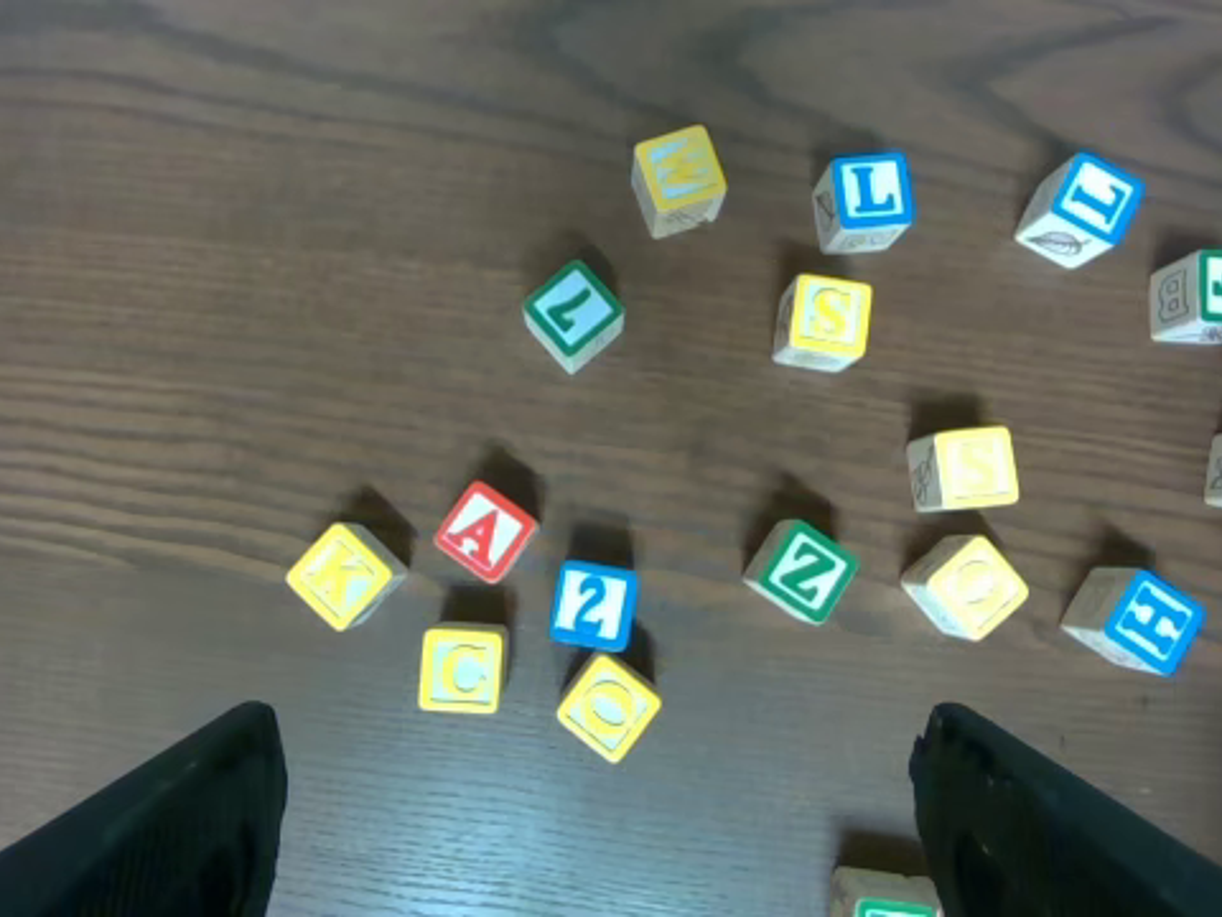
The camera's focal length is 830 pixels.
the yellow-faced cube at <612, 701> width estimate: 3 cm
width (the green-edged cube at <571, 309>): 3 cm
